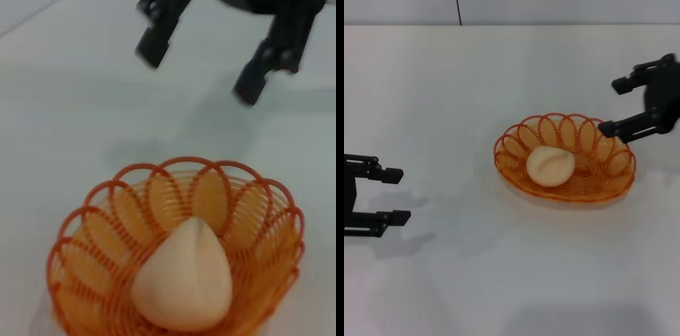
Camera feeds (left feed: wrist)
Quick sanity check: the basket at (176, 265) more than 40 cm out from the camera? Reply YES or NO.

NO

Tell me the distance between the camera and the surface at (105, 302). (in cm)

36.4 cm.

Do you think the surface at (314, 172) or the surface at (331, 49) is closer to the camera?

the surface at (314, 172)

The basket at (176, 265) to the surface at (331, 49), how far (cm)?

About 45.3 cm, straight-line.

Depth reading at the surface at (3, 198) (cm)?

46.9 cm.

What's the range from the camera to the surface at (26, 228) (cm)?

Maybe 44.2 cm.

